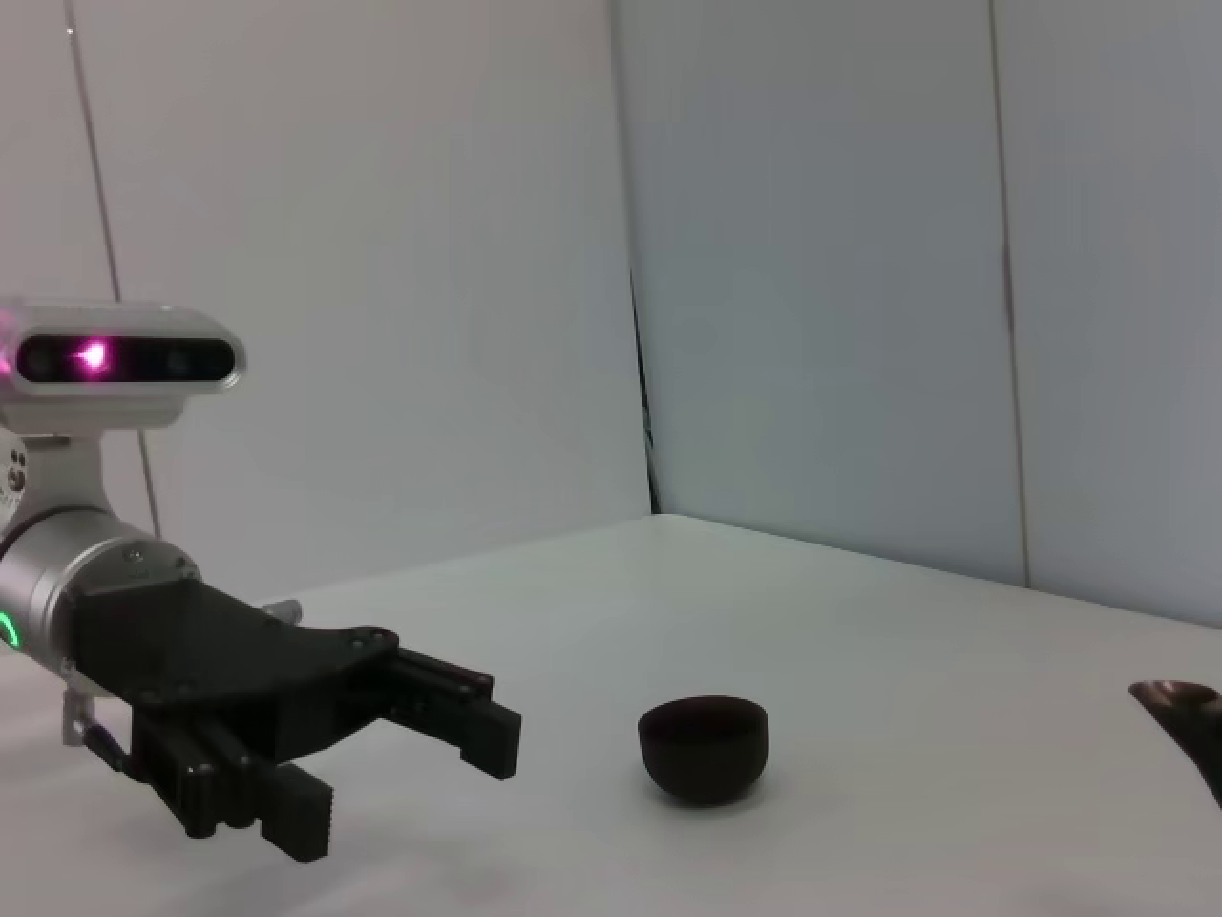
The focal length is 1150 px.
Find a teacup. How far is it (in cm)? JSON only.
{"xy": [703, 744], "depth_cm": 43.0}
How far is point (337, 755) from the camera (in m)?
0.541
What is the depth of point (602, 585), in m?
0.802
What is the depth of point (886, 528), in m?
0.793
